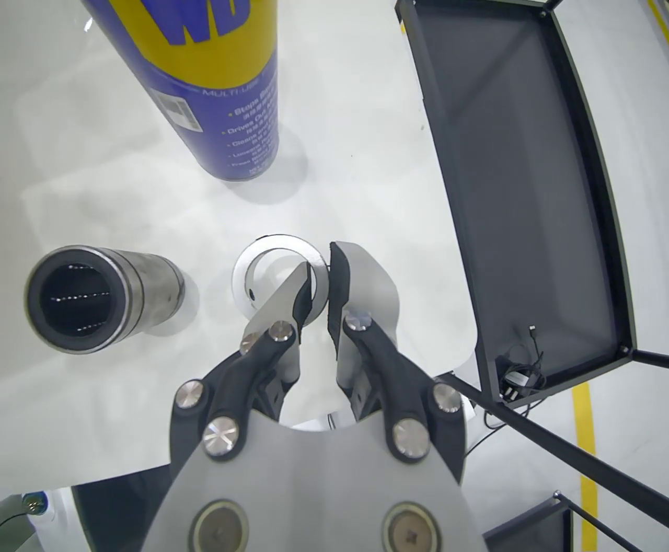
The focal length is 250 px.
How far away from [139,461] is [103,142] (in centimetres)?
24.0

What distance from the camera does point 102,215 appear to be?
174 millimetres

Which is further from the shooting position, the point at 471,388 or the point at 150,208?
the point at 471,388

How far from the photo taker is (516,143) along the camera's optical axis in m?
0.45

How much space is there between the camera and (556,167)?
464 mm

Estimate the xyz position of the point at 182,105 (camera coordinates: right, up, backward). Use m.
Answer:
(-0.061, 0.065, -0.101)

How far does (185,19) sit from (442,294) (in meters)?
0.23

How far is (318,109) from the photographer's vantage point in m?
0.20

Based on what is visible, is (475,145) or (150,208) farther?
(475,145)

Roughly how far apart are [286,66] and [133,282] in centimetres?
19.9

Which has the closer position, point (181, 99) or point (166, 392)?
point (181, 99)

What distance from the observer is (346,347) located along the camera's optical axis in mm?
84

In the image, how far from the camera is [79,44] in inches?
6.80

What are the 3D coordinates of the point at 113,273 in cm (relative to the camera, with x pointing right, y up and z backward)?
(-10.0, -0.6, -11.3)

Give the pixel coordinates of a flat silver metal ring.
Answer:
[277, 245]

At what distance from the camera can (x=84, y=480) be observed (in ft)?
0.53

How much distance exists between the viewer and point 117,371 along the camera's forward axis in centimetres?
17.1

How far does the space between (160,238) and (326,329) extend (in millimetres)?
142
